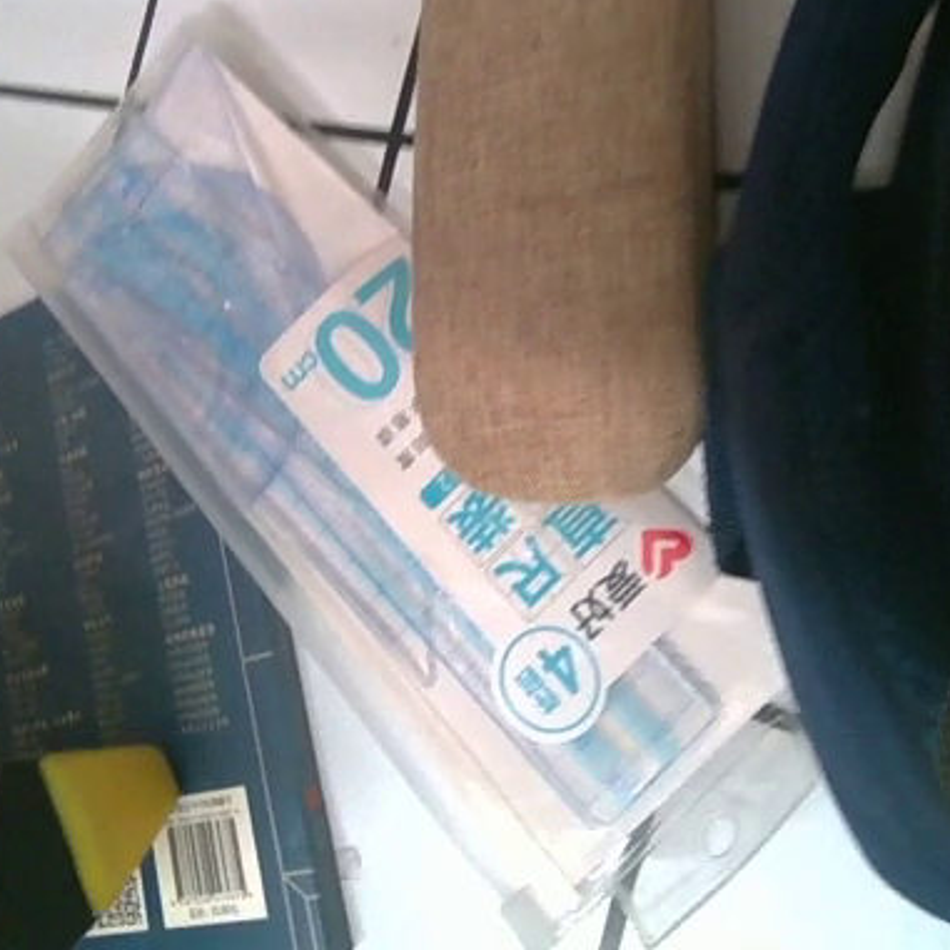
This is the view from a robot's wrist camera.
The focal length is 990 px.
Seen from the camera, does reaching the navy book at <95, 602> from its left put the hand between the packet at <467, 579> and the navy book at <95, 602>?
a) yes b) no
Answer: b
A horizontal scan of the image sees the navy book at <95, 602> before the packet at <467, 579>. At which edge, right or left, does the scan finish?
a) left b) right
Answer: b
